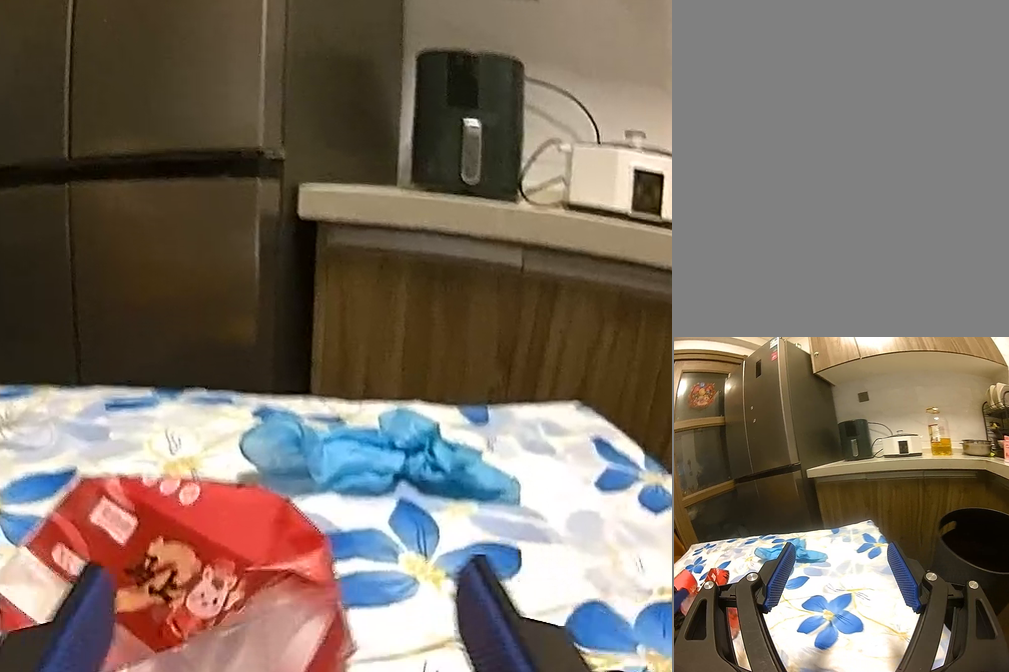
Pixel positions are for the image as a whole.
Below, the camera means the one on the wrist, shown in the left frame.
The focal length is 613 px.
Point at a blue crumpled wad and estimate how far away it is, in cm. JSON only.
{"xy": [373, 456], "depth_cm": 33.5}
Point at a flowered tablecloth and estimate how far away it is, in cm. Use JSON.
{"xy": [645, 542], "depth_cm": 30.4}
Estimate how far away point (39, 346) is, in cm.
108.1
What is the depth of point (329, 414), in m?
0.461
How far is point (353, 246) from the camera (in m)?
0.903
